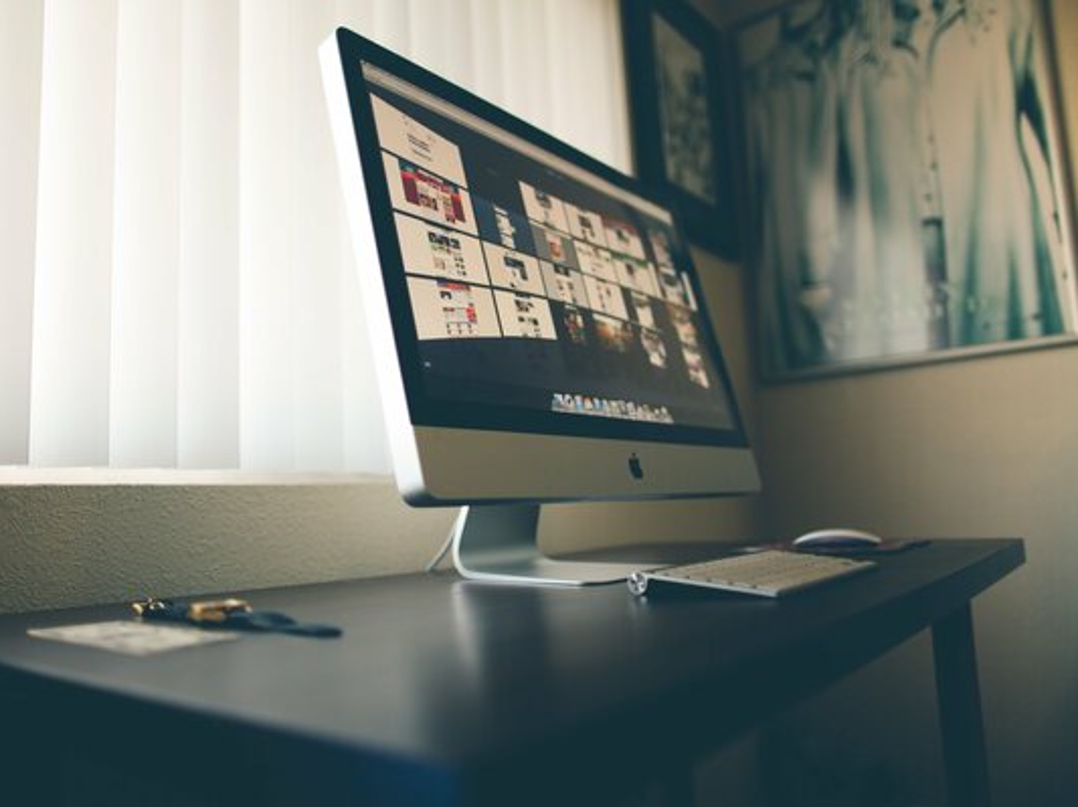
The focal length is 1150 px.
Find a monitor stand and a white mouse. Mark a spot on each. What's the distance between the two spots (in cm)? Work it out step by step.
Monitor stand: pixel (518, 551), depth ≈ 128.2 cm
White mouse: pixel (836, 539), depth ≈ 139.0 cm
Difference in the image plane ≈ 38.9 cm
Depth difference = 139.0 - 128.2 = 10.8 cm
Total distance = sqrt(difference in the image plane^2 + depth difference^2) = sqrt(38.9^2 + 10.8^2) = 40.4 cm
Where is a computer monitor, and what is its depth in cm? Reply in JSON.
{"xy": [522, 316], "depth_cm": 117.5}
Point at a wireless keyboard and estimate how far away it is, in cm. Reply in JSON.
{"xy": [753, 573], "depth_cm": 100.3}
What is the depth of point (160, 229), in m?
1.215
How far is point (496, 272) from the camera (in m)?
1.158
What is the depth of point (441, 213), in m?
1.118
